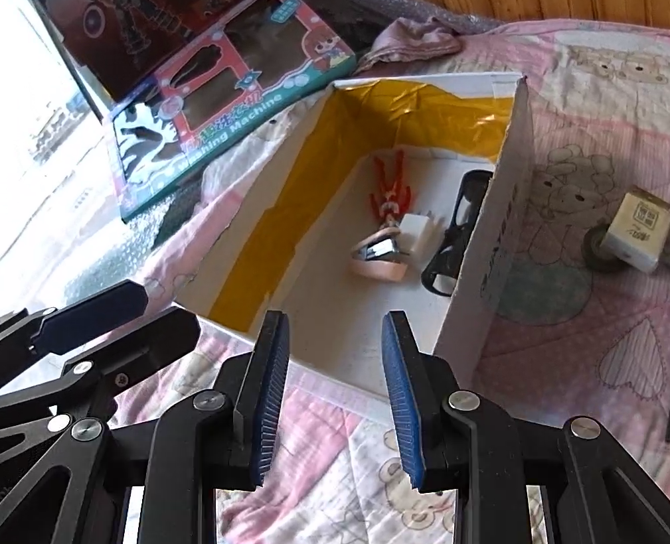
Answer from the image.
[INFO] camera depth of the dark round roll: 31 centimetres
